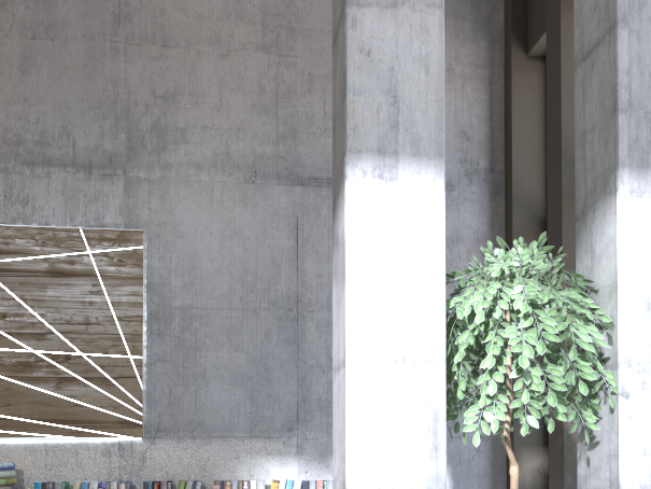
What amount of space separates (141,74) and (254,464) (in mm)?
2978

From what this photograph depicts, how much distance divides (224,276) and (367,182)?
11.3 feet

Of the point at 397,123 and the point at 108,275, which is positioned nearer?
the point at 397,123

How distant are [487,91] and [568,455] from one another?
10.2ft

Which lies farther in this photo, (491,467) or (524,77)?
(524,77)

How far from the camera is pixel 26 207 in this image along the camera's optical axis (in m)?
7.12

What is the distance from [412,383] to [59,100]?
450 centimetres

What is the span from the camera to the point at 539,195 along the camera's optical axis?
736 cm

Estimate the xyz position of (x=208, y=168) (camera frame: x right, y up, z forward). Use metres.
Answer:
(-0.86, 0.54, 7.32)

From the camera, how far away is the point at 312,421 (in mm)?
7010

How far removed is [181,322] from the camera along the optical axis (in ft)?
23.2

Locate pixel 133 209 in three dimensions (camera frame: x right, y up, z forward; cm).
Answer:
(-139, 23, 720)

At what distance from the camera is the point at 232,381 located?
701 cm

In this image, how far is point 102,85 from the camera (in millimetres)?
7358

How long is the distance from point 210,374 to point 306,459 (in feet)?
3.11

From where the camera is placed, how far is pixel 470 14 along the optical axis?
7.78 meters

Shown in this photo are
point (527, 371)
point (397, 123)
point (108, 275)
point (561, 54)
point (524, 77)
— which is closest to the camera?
point (527, 371)

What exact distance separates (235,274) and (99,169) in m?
1.22

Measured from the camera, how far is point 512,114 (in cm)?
746

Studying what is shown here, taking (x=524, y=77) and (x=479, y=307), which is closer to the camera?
(x=479, y=307)

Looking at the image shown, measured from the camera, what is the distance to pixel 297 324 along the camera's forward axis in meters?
7.15

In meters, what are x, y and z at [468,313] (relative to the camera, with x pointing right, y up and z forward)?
(0.58, -0.28, 3.84)

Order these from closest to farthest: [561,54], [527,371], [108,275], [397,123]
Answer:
[527,371], [397,123], [561,54], [108,275]
